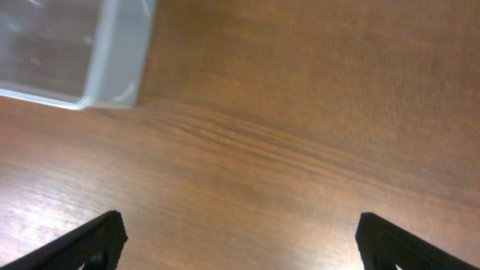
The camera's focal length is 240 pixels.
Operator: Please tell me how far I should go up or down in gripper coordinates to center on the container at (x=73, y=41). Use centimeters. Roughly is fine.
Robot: Up 5 cm
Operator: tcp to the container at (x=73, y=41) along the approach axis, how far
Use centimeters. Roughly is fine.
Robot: Approximately 29 cm
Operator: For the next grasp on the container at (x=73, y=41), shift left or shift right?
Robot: Left
